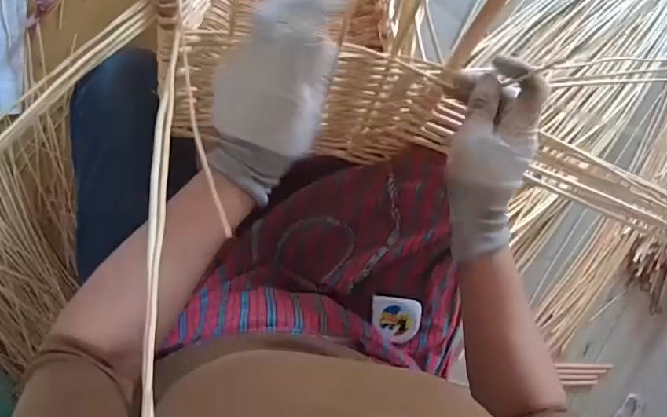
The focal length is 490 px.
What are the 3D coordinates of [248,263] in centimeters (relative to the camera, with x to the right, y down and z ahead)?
(-10.0, 6.6, 56.3)

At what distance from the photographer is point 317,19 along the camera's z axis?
0.32 meters

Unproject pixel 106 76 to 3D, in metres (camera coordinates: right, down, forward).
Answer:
(-0.237, -0.127, 0.445)

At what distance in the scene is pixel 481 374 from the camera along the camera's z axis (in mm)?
413

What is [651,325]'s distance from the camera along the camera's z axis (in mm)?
1083

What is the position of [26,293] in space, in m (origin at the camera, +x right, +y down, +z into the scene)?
(-0.554, 0.165, 0.737)

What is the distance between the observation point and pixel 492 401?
41.4 centimetres

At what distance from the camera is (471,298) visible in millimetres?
408

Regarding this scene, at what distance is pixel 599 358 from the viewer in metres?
1.05

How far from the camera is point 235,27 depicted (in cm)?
40.0

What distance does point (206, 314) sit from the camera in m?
0.47

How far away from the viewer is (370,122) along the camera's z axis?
517mm
